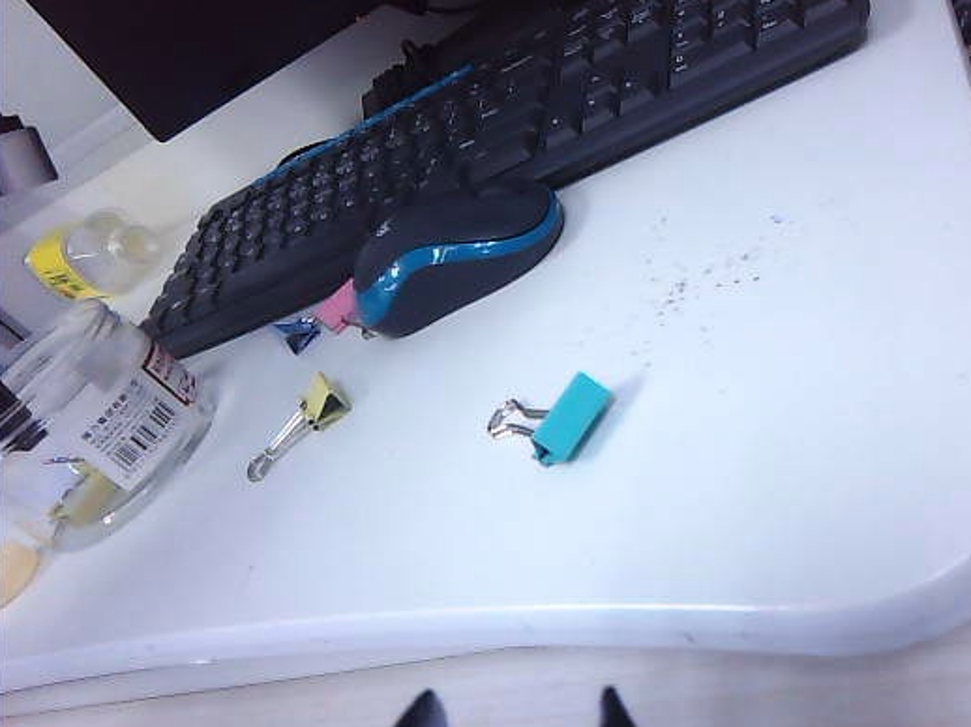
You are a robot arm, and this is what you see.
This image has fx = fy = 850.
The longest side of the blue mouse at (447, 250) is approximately 9.2 cm.
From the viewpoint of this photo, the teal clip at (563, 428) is 24.2 cm away.
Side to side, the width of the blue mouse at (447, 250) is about 4.6 cm.
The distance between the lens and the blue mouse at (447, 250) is 33.9 cm.
